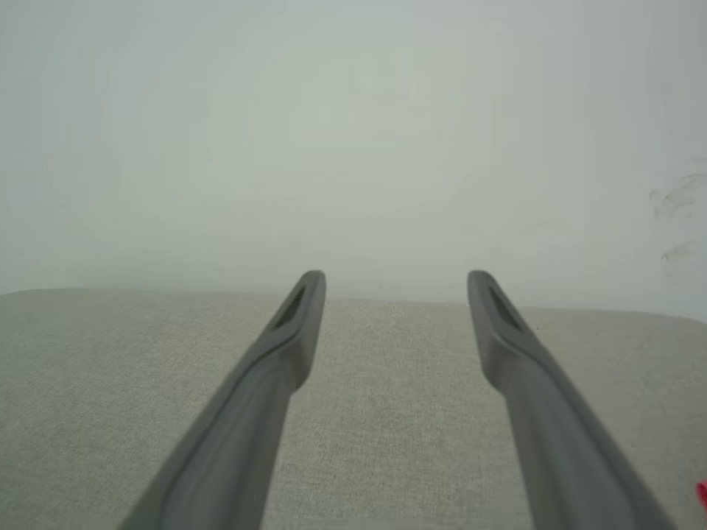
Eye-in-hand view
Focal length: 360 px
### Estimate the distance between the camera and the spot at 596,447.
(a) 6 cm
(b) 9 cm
(a)

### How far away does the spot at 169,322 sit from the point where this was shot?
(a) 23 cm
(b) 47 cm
(b)

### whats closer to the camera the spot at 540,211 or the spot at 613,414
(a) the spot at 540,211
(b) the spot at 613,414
(b)

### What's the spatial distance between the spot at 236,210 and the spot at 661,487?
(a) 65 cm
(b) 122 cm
(a)

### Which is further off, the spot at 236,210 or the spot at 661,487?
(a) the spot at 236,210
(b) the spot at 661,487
(a)

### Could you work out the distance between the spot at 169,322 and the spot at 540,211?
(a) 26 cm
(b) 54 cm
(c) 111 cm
(b)

